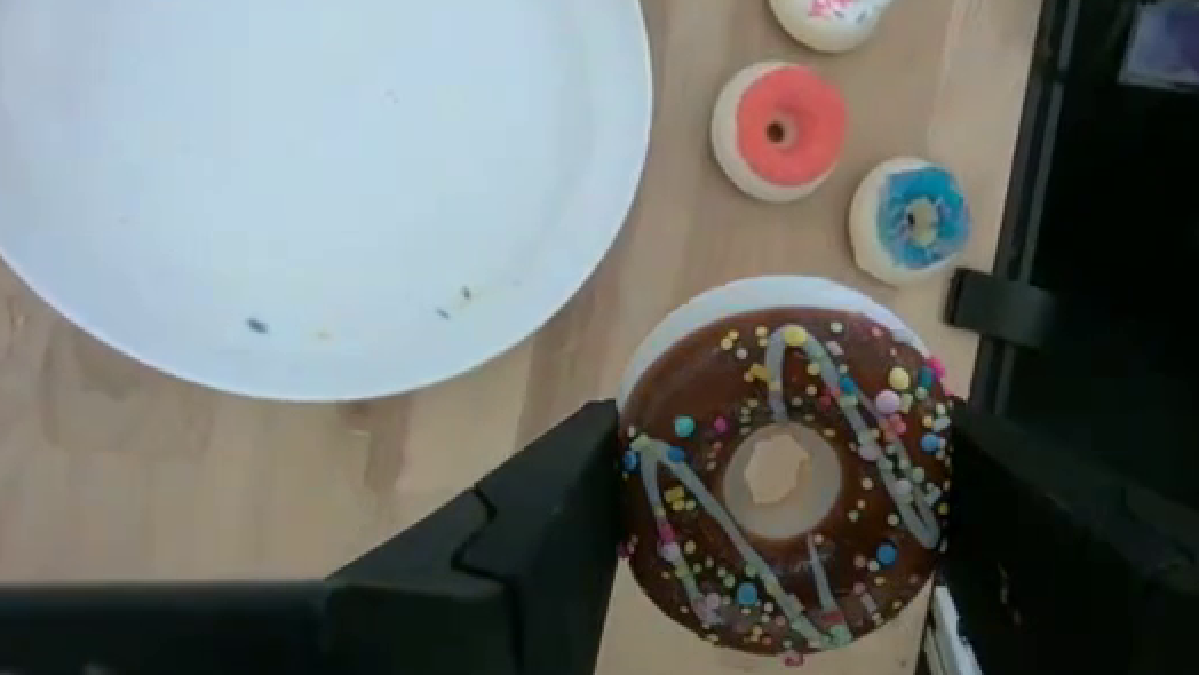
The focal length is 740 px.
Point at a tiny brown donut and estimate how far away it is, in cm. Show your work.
Pixel: (788, 564)
Edge pixels: (625, 485), (948, 485)
Span in the image = 948 - 625 = 323 px
Actual span ≈ 4.0 cm
Depth = focal length * actual span / span in the image = 740 * 4.0 / 323 = 9.2 cm
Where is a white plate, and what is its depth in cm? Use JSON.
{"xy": [305, 92], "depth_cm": 22.6}
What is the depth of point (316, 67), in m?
0.227
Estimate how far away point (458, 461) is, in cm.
25.6
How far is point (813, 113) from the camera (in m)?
0.274
